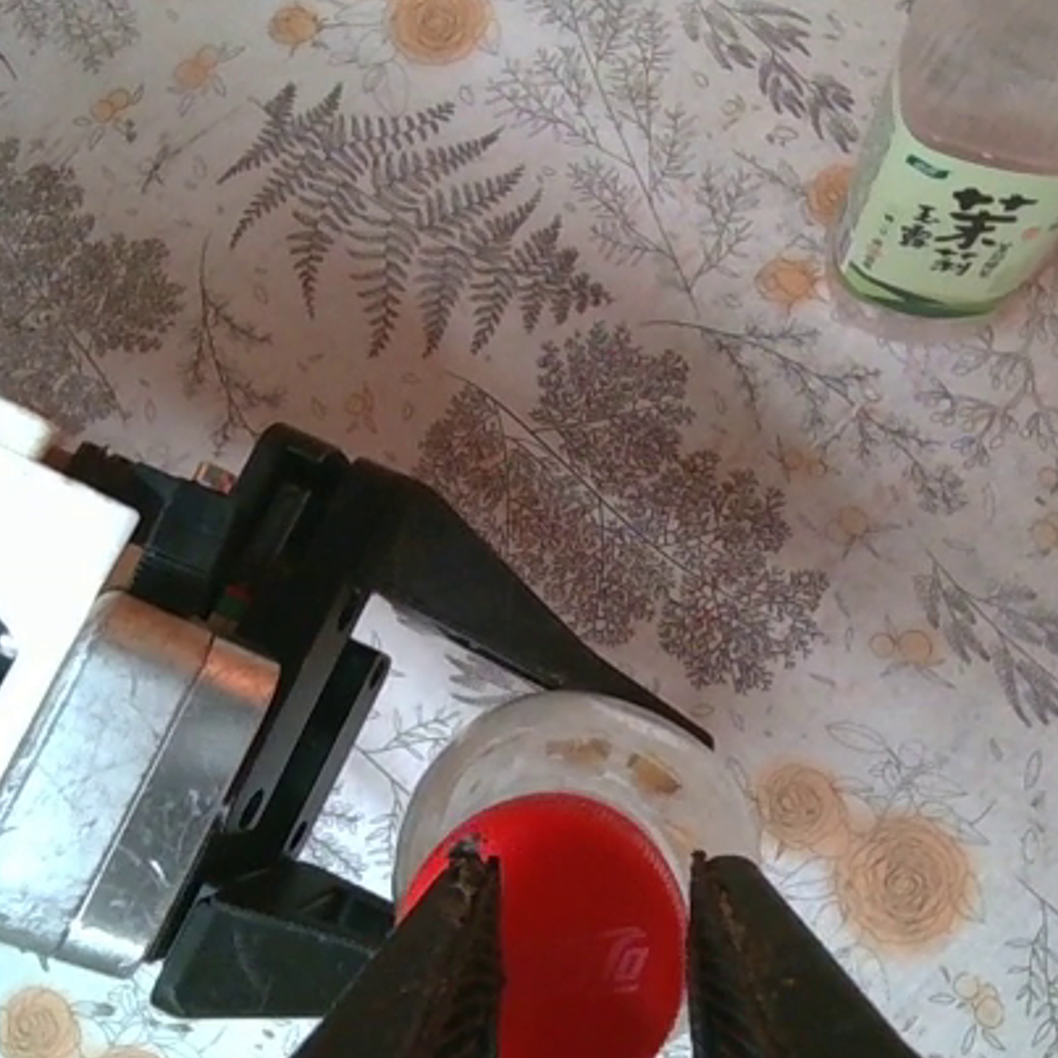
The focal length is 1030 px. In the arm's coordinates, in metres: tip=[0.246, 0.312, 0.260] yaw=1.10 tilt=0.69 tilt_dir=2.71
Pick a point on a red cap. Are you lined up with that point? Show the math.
Red cap: pixel (576, 980)
Spot straight below the gripper: (601, 905)
Error right in the image ≈ -0.002 m
Error up in the image ≈ -0.007 m
Image right, in the arm's axes = (cos(yaw), sin(yaw)) = (cos(1.10), sin(1.10)) = (0.454, 0.891)
Image up, in the arm's axes = (-sin(yaw), cos(yaw)) = (-0.891, 0.454)
Move = error right × image right + error up × image up = -0.002 × (0.454, 0.891) + (-0.007) × (-0.891, 0.454) = (0.005, -0.005) m
Target = tip + move = (0.246, 0.312) + (0.005, -0.005) = (0.251, 0.307) m
Distance to move = √(0.005² + (-0.005)²) = 0.007 m
Lined up (within 0.02 m)? 0.007 < 0.02, so yes
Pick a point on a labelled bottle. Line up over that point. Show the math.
Labelled bottle: pixel (972, 192)
Spot straight below the gripper: (601, 905)
Error right in the image ≈ 0.095 m
Error up in the image ≈ 0.162 m
Image right, in the arm's axes = (cos(yaw), sin(yaw)) = (cos(1.10), sin(1.10)) = (0.454, 0.891)
Image up, in the arm's axes = (-sin(yaw), cos(yaw)) = (-0.891, 0.454)
Move = error right × image right + error up × image up = 0.095 × (0.454, 0.891) + 0.162 × (-0.891, 0.454) = (-0.101, 0.158) m
Target = tip + move = (0.246, 0.312) + (-0.101, 0.158) = (0.145, 0.470) m
Distance to move = √((-0.101)² + 0.158²) = 0.188 m
Lined up already (within 0.02 m)? 0.188 ≥ 0.02, so no
